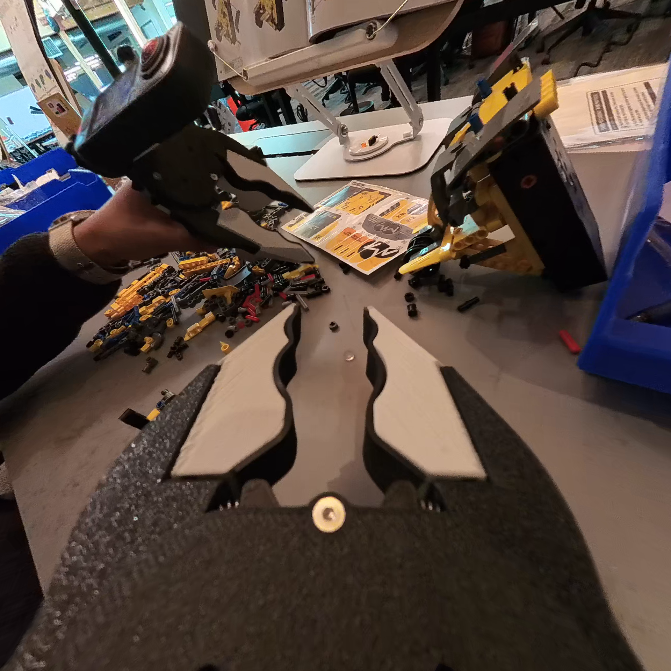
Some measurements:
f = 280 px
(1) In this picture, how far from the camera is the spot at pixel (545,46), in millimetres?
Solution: Around 2575 mm.
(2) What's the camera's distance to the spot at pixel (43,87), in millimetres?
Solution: It's 1003 mm away.
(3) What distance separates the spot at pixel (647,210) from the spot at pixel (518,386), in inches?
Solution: Just about 4.1 in.
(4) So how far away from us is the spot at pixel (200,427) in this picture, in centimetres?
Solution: I'd say 7.3 cm.
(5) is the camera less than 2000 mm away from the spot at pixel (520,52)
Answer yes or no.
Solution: No.
